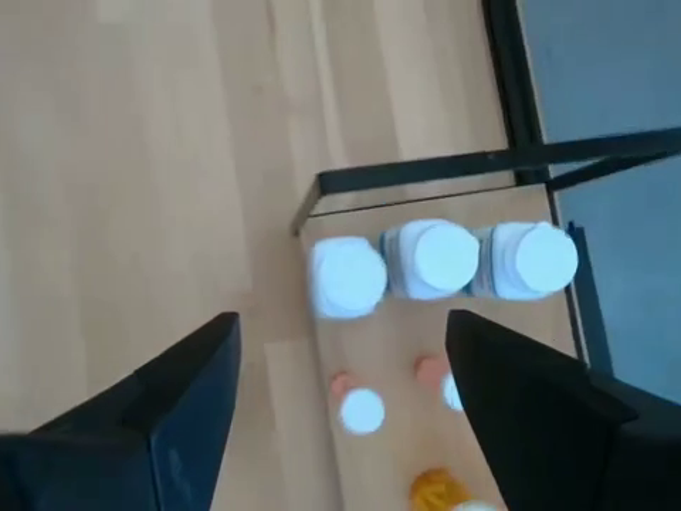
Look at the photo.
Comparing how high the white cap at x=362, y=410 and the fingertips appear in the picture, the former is lower.
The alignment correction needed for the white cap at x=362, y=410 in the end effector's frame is 26 millimetres to the right and 130 millimetres down.
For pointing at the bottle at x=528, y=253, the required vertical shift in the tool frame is down.
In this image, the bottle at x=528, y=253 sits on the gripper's right.
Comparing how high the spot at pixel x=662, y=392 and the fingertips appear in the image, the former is lower.
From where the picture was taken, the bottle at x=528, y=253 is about 268 millimetres away.
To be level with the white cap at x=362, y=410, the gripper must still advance 129 millimetres.
